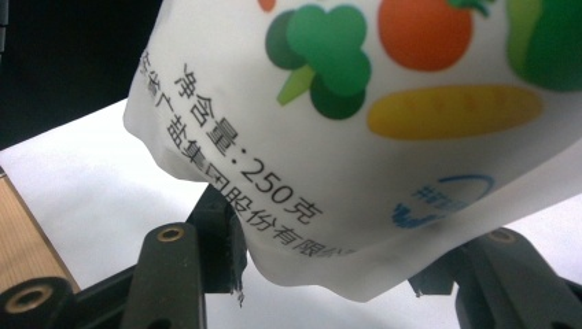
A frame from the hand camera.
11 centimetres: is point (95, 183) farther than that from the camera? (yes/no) Yes
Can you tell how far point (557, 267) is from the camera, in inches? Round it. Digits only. 5
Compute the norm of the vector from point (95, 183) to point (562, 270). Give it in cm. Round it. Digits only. 30
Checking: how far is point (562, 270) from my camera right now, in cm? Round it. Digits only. 13
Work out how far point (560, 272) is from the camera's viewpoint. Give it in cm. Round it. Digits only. 13
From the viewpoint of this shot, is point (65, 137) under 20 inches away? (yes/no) Yes
